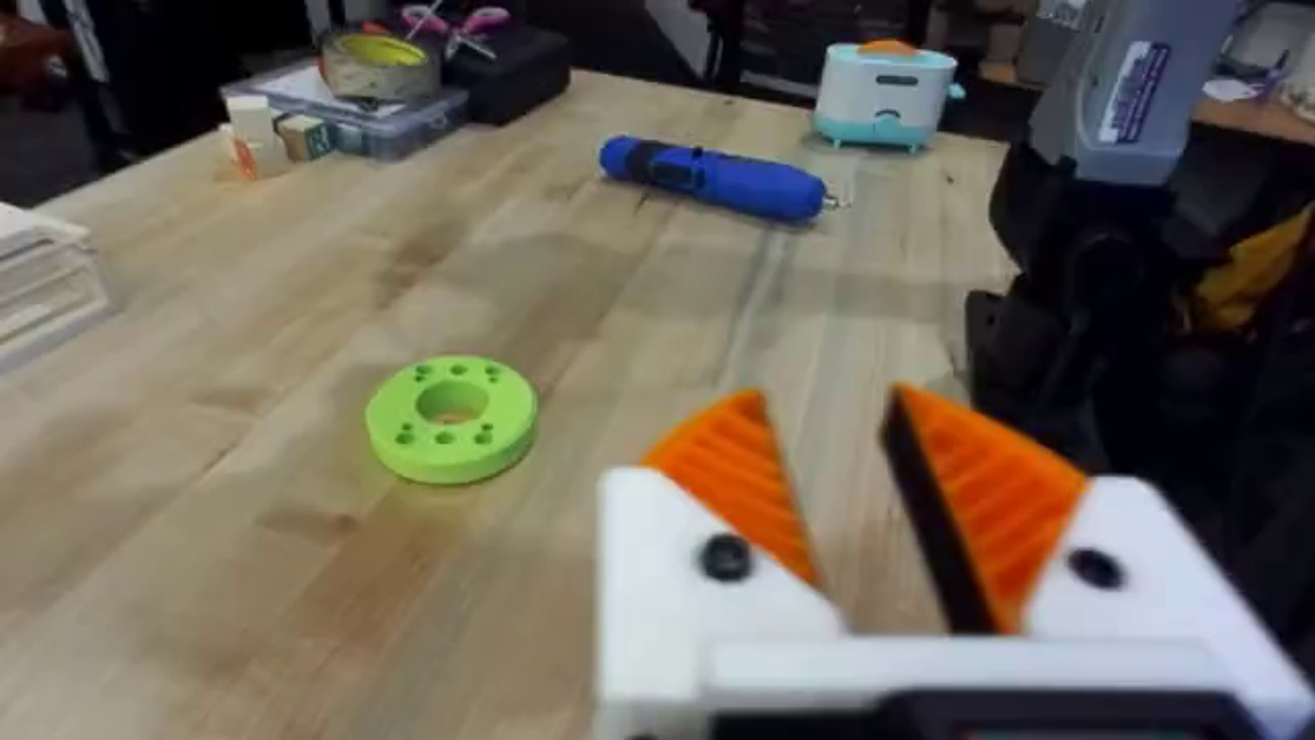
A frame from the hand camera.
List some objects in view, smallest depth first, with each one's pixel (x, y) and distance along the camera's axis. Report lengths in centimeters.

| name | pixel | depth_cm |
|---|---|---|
| green plastic ring | [446, 420] | 41.0 |
| wooden toy block | [251, 116] | 61.4 |
| wooden toy block | [257, 161] | 63.2 |
| wooden toy block | [305, 138] | 66.3 |
| clear plastic box | [385, 132] | 66.8 |
| tape roll | [354, 64] | 68.1 |
| white toy toaster | [894, 93] | 76.5 |
| black case | [531, 68] | 80.1 |

